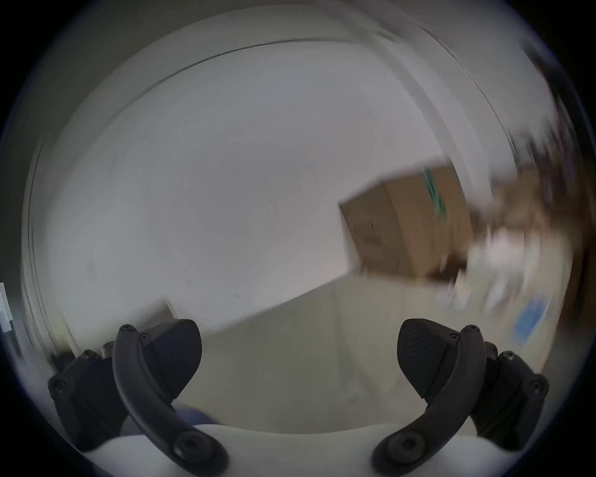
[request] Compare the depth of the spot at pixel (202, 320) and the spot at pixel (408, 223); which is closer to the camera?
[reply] The spot at pixel (408, 223).
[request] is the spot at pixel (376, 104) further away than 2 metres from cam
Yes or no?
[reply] No.
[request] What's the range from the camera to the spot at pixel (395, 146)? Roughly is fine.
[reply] Roughly 1.24 metres.
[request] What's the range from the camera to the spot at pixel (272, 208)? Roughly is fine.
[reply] Roughly 1.19 metres.
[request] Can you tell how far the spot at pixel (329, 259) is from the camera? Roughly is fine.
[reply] Roughly 1.22 metres.
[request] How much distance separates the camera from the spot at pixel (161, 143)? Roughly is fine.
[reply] Roughly 1.10 metres.
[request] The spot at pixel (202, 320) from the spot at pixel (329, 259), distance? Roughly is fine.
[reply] Roughly 1.08 metres.
